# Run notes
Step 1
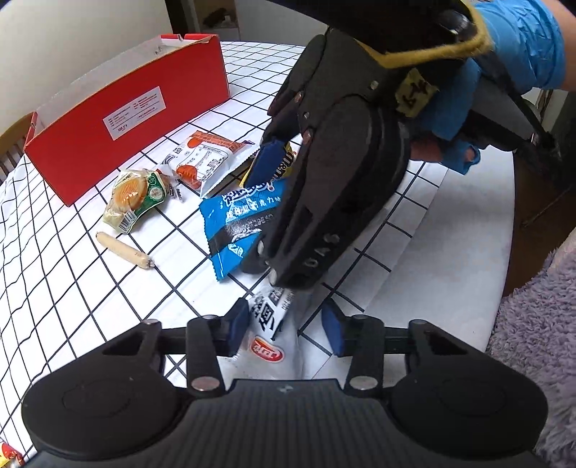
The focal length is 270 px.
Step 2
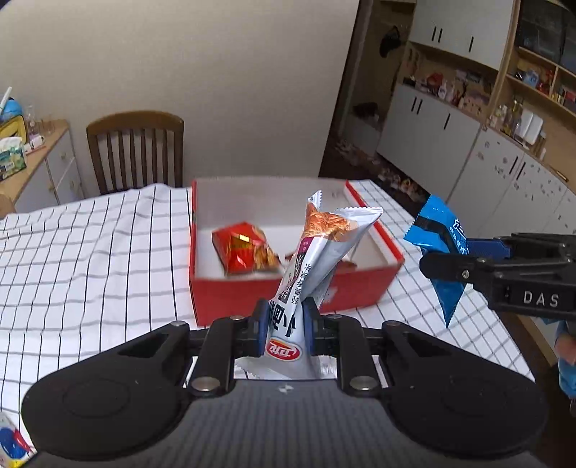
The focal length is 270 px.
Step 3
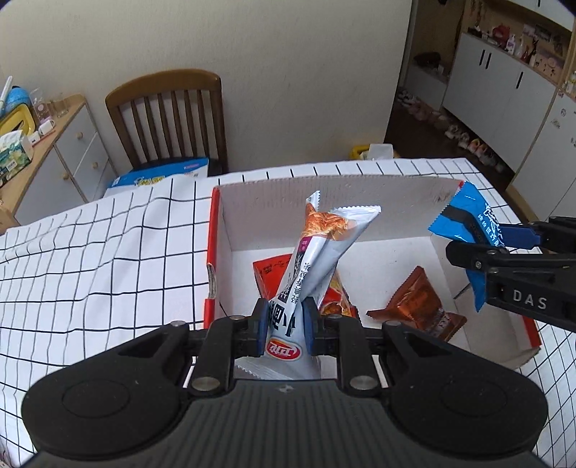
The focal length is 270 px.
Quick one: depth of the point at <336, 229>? 141 mm.
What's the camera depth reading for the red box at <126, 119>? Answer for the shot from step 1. 260 mm.
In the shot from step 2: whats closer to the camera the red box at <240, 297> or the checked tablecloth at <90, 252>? The red box.
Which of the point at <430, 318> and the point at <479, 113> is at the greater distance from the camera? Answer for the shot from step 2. The point at <479, 113>.
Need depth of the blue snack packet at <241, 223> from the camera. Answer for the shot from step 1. 194 mm.
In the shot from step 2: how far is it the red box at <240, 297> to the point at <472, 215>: 2098 mm.
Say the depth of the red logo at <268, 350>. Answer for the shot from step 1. 128 mm.
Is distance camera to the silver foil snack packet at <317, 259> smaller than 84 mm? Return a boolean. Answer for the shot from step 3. False
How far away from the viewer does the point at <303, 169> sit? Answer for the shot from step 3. 421 mm.
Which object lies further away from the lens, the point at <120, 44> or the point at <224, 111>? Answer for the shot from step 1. The point at <120, 44>.
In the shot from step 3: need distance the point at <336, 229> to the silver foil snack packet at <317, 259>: 20 mm.
